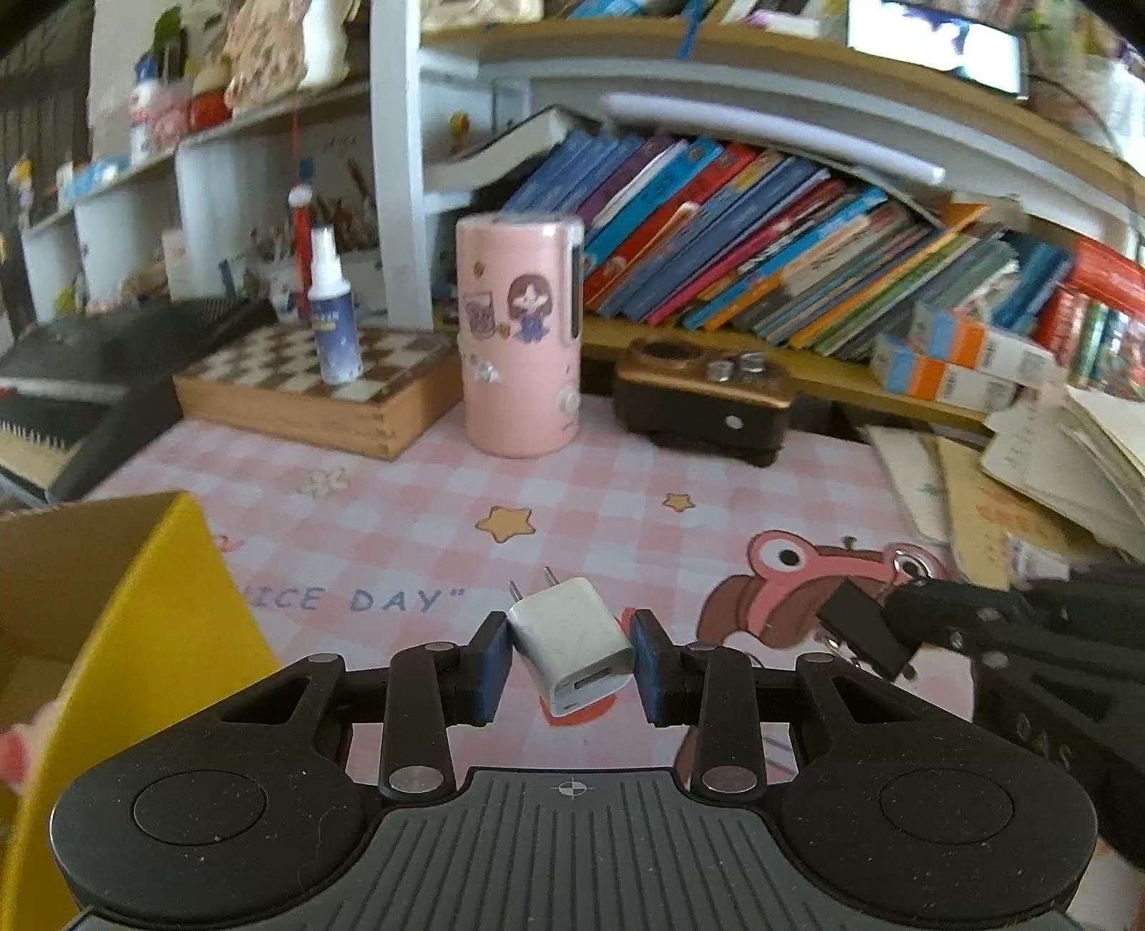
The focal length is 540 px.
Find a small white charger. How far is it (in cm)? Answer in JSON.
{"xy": [574, 648], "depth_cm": 13.1}
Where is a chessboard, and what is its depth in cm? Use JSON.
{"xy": [264, 382], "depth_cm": 37.9}
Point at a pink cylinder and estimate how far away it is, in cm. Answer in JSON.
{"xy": [519, 263], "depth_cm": 29.6}
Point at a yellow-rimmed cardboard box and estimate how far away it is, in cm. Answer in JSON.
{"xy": [125, 615], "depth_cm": 10.4}
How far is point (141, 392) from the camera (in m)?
0.40
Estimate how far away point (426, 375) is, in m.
0.39
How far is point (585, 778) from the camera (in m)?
0.06
